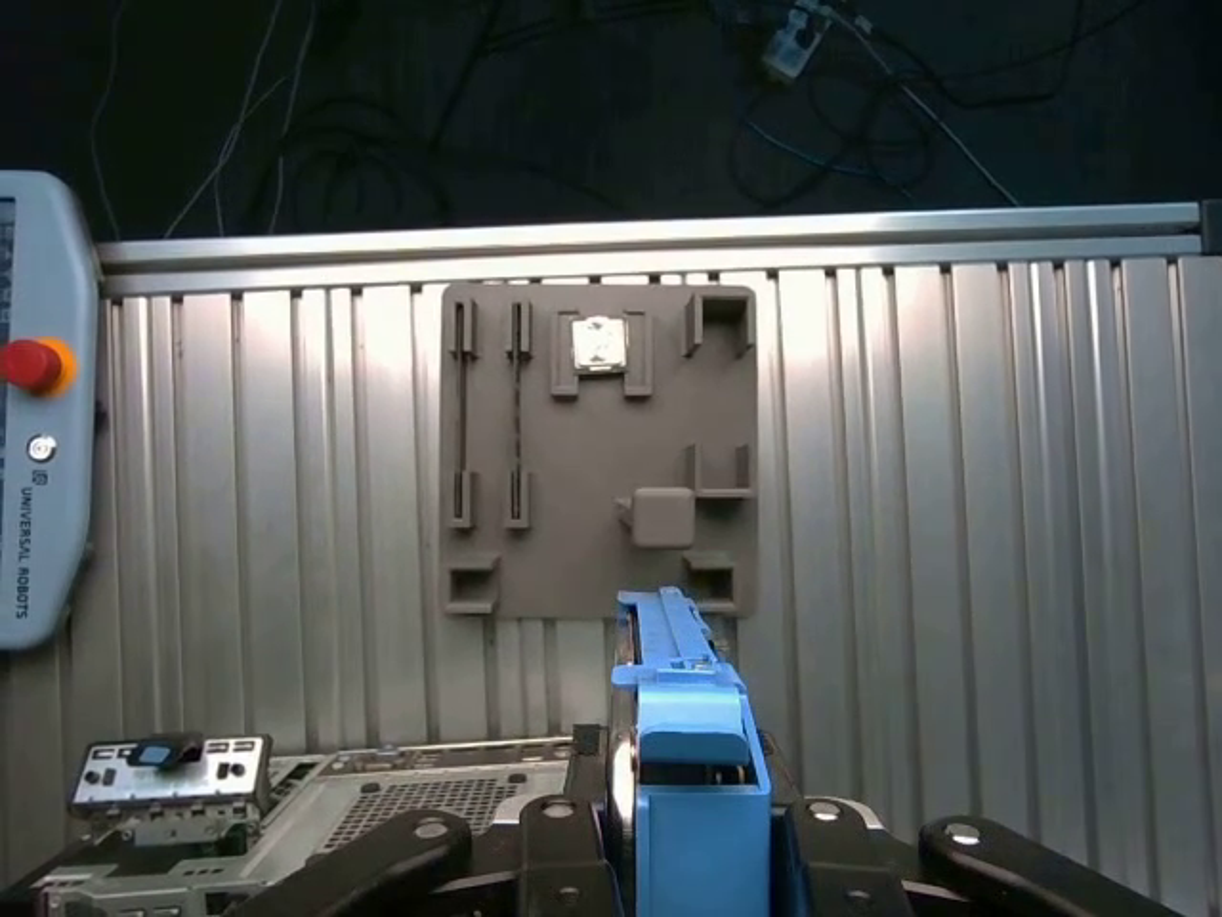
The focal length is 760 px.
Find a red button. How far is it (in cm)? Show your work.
Pixel: (31, 363)
Endpoints: (31, 341), (31, 392)
Span in the image = 392 - 341 = 51 px
True span: about 3.0 cm
Distance from the camera = focal length * true span / span in the image = 760 * 3.0 / 51 = 44.7 cm
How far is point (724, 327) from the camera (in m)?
0.499
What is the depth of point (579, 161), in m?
1.336
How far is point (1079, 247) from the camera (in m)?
0.512
